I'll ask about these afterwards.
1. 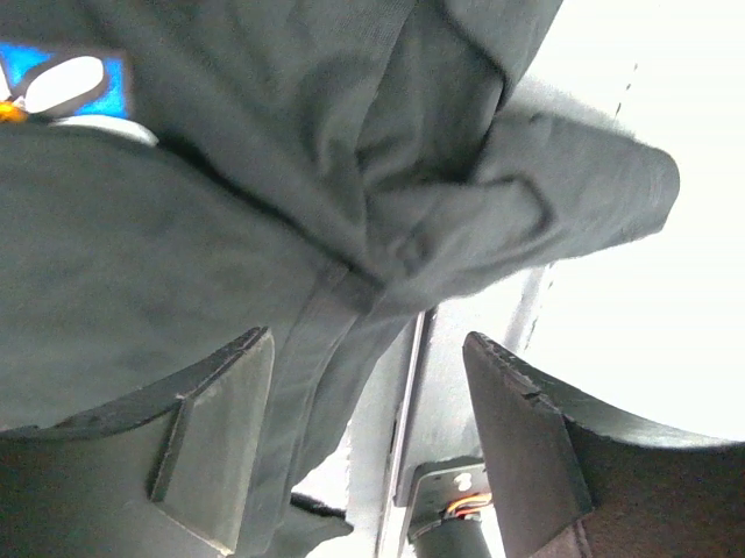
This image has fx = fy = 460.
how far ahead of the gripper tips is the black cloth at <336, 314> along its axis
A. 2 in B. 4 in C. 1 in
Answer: A
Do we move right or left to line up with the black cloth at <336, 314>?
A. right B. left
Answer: B
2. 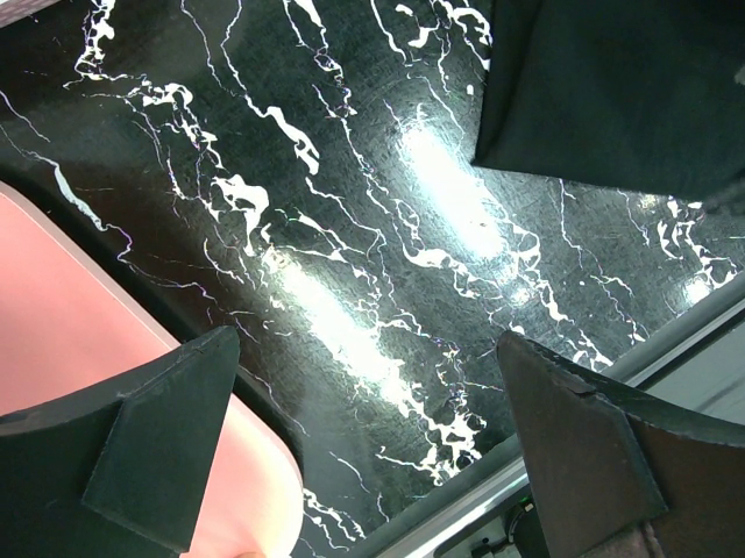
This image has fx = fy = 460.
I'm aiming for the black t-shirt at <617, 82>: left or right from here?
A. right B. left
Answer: A
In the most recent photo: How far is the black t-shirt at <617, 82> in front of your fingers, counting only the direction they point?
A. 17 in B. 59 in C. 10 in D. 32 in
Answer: C
